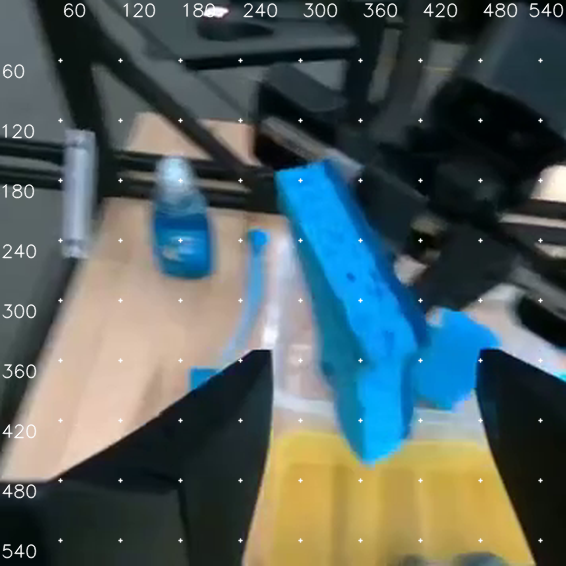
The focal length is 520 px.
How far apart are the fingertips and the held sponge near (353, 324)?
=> 1.3 centimeters.
